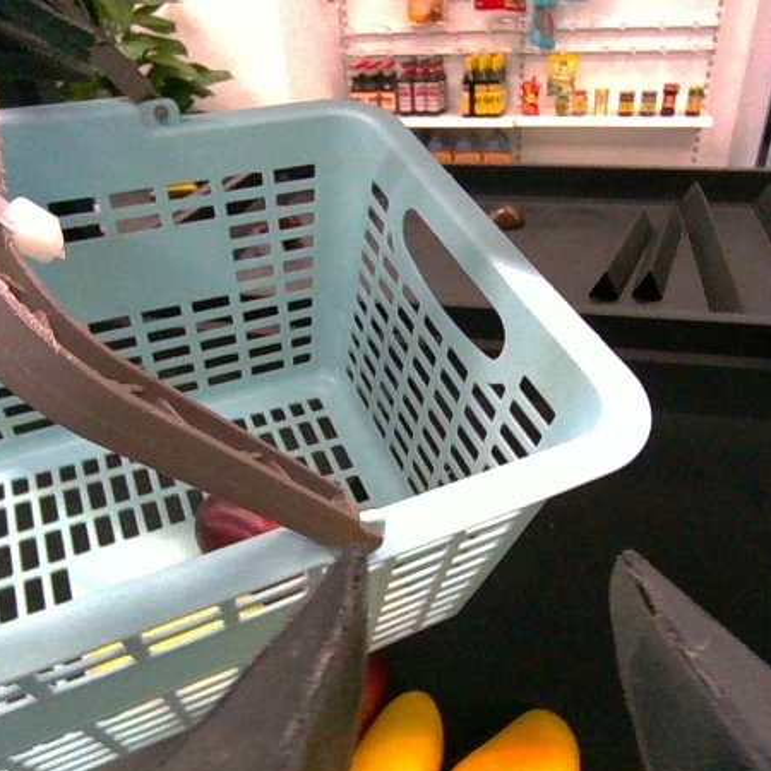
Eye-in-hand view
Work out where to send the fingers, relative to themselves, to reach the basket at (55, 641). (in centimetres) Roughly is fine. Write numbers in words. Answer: left: ten centimetres, down: six centimetres, forward: four centimetres
